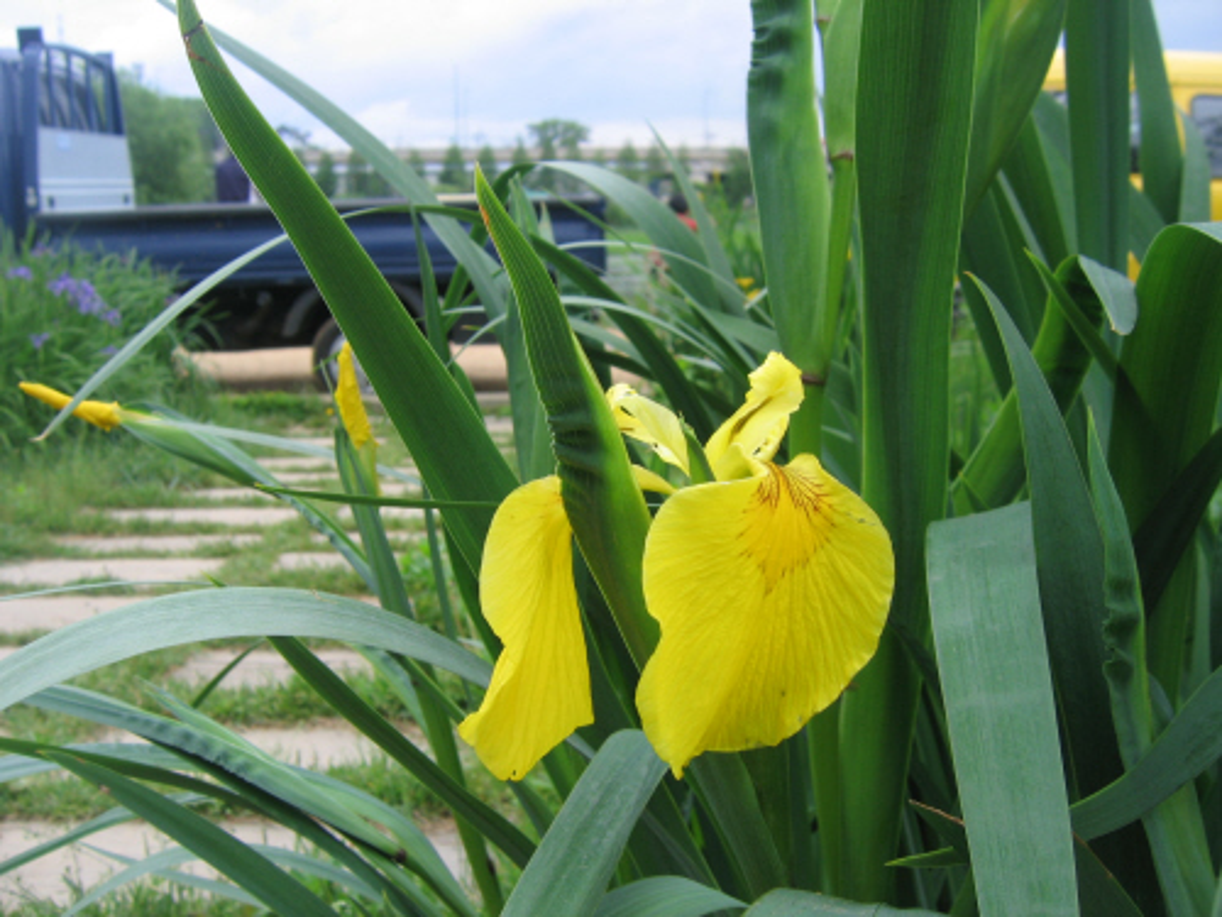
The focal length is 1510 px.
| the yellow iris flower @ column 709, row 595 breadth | 0.094 metres |
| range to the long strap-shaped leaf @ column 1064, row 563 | 0.414 metres |
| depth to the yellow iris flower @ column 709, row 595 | 0.362 metres |
